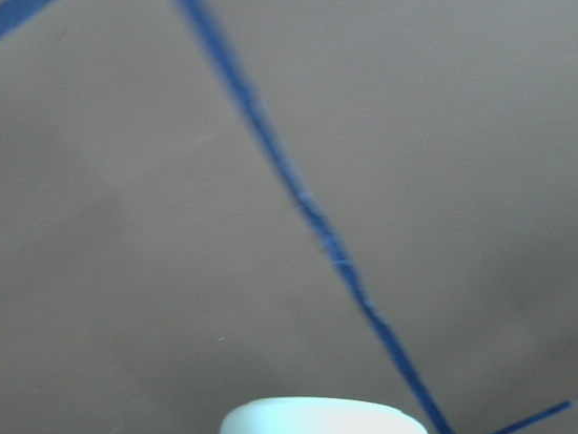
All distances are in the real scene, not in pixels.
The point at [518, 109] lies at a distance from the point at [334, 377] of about 19.5 centimetres.
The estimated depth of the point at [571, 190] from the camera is 27.0 centimetres.
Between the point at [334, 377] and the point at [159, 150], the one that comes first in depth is the point at [159, 150].
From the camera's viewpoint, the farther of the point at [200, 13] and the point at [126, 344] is the point at [126, 344].
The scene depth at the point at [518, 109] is 24.1 centimetres.
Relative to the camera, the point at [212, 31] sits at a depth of 20.4 centimetres.
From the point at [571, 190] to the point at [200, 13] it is 21.5 centimetres.
